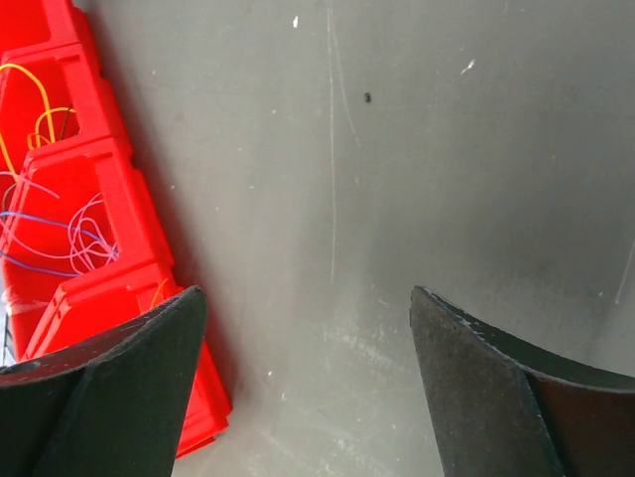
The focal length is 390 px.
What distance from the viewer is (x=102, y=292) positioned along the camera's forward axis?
0.846 feet

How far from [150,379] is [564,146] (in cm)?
15.5

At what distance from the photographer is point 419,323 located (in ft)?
0.453

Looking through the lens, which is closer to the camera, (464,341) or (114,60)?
(464,341)

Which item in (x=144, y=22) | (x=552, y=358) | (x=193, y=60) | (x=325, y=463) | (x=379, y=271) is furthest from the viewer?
(x=144, y=22)

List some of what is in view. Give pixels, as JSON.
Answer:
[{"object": "white cable", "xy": [332, 158]}]

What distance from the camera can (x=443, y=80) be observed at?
0.555 ft

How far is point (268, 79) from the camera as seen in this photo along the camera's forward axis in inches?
9.47

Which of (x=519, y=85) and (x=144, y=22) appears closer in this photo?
(x=519, y=85)

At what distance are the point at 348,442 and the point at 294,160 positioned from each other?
0.158 metres

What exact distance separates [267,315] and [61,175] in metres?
0.209

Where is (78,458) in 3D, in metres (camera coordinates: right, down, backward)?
(-0.043, 0.039, -0.069)

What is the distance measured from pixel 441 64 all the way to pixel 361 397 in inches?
6.44

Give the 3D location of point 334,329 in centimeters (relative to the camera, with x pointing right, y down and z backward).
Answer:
(0.9, 4.7, -20.9)

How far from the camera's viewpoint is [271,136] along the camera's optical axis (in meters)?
0.240

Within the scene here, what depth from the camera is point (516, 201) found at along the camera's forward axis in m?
0.151

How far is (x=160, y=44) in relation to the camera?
0.327 m

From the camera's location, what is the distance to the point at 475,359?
0.090m
